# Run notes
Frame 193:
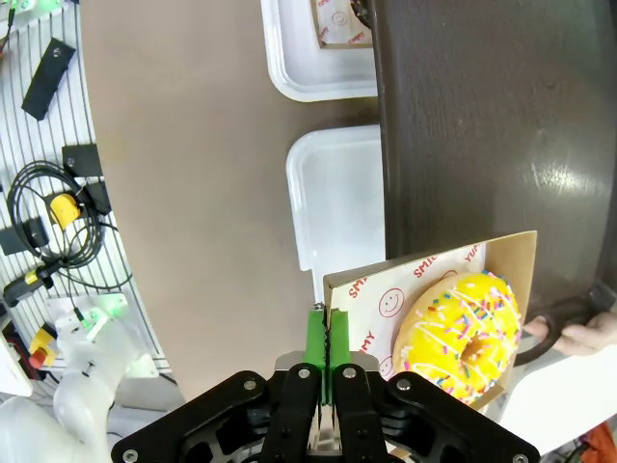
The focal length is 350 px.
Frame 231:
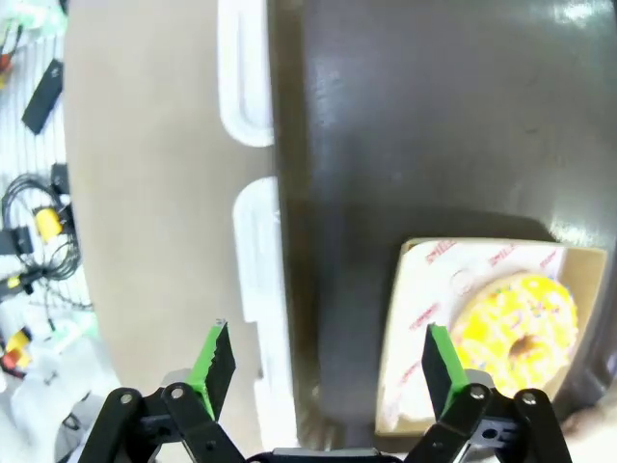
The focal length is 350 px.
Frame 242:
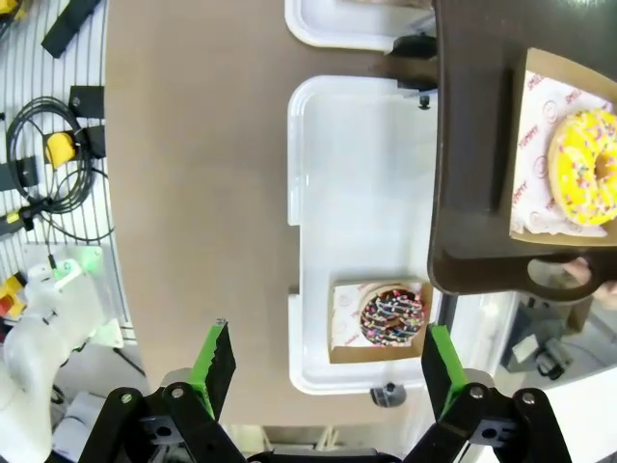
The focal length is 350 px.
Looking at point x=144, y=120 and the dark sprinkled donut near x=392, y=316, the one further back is the dark sprinkled donut near x=392, y=316.
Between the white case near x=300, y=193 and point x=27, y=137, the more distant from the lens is point x=27, y=137.
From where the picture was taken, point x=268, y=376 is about 539 mm away.
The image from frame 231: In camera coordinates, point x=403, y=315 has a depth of 425 mm.
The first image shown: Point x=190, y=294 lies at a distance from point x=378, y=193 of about 309 mm.
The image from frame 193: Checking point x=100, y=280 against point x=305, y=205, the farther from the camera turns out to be point x=100, y=280.
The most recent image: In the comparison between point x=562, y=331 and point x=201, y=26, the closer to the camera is point x=201, y=26.
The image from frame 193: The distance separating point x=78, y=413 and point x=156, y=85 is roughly 550 mm.
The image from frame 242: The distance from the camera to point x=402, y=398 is 501 mm.
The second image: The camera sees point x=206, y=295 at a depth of 453 mm.
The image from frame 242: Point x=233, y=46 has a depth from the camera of 377 mm.
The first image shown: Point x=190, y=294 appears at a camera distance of 497 mm.
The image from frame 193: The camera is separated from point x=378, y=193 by 454 mm.
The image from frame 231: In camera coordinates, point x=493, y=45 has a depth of 334 mm.
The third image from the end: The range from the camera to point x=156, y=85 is 375 mm.
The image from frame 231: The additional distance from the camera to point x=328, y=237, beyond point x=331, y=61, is 61 mm.
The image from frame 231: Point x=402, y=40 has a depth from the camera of 339 mm.
